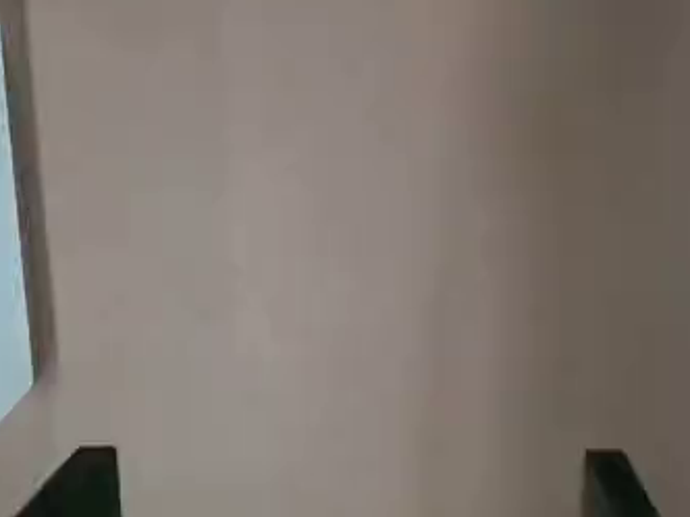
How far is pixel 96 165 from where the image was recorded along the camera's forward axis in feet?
2.095

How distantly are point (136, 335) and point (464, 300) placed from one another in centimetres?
26.4

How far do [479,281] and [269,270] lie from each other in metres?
0.166

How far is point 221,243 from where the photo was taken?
644 mm

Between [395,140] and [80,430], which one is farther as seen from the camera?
[80,430]

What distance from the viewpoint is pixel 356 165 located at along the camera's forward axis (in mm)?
625

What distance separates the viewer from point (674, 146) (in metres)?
0.605

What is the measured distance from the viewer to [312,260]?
2.106 ft

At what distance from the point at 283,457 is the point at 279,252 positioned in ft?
0.561

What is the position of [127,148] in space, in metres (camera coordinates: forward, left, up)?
(0.634, 0.168, 0.086)

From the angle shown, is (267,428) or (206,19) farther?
(267,428)

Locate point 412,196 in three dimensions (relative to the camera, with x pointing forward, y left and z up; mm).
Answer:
(627, -53, 49)

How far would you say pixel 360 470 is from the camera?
0.673 m

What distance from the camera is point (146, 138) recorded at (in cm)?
63.2

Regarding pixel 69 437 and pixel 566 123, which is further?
pixel 69 437

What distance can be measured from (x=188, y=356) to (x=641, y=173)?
0.387 m

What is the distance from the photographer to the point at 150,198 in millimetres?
641

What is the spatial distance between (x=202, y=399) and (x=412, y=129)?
10.85 inches

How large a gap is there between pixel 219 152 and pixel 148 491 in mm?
287

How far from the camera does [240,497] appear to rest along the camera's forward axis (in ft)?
2.246

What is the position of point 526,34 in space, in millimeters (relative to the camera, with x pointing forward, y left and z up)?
(597, -139, 171)
